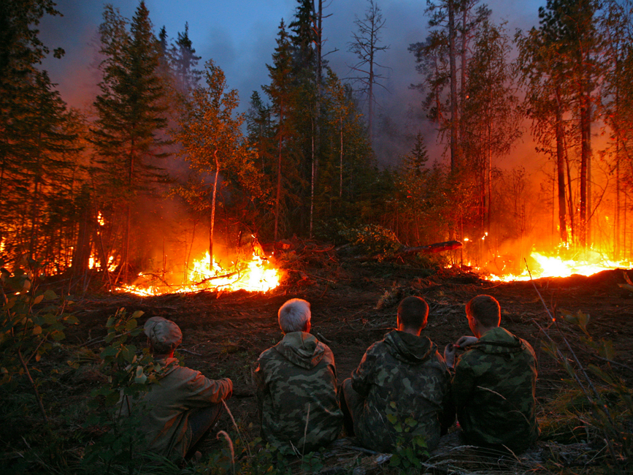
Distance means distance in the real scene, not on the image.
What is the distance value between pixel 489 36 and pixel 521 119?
480cm

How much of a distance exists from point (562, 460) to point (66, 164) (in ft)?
49.9

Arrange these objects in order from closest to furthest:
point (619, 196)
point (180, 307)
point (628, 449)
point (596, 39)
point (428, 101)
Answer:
point (628, 449), point (180, 307), point (596, 39), point (619, 196), point (428, 101)

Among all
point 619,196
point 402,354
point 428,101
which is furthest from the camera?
point 428,101

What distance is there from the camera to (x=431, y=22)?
1953 centimetres

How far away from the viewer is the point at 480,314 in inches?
103

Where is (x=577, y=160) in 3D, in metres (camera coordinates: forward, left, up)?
(13.78, -10.91, 3.22)

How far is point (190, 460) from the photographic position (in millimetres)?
2822

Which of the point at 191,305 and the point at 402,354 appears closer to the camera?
the point at 402,354

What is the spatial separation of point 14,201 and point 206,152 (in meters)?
6.49

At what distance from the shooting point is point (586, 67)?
12.5 m

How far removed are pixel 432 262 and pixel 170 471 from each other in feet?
38.2

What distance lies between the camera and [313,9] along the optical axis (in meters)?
23.8

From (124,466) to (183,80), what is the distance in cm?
3564

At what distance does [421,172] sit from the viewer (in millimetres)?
17891

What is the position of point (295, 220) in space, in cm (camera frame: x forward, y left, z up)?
(2102, 124, 105)

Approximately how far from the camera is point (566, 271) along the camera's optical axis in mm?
10913

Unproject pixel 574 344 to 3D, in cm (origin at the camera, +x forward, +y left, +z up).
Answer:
(526, -412, -170)

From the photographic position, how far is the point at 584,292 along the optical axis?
785 cm

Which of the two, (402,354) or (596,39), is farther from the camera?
(596,39)

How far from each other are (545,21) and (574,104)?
487cm

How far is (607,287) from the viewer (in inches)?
309
